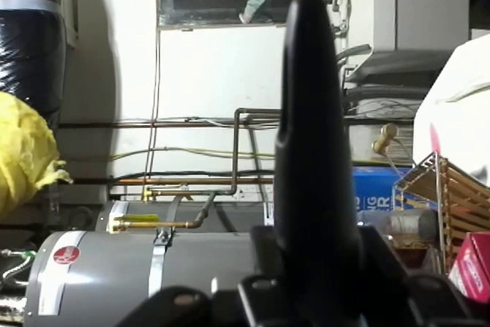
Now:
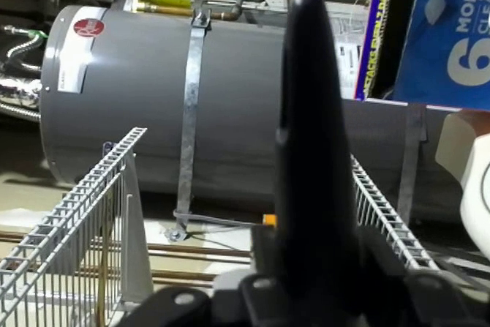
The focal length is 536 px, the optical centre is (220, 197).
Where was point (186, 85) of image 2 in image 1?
hidden
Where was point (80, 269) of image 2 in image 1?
out of view
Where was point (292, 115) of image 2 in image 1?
moved
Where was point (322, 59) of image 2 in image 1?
moved
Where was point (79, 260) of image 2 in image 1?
out of view
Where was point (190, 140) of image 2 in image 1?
out of view
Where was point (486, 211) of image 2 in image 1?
out of view
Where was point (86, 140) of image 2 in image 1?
out of view
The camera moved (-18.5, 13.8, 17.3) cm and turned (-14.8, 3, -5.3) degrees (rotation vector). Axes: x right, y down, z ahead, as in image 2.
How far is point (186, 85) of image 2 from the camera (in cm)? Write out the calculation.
Same point in image 1: hidden, so can't triangulate
Depth ≈ 124.1 cm
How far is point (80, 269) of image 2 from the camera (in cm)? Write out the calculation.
Same point in image 1: out of view, so can't triangulate
Depth ≈ 70.7 cm
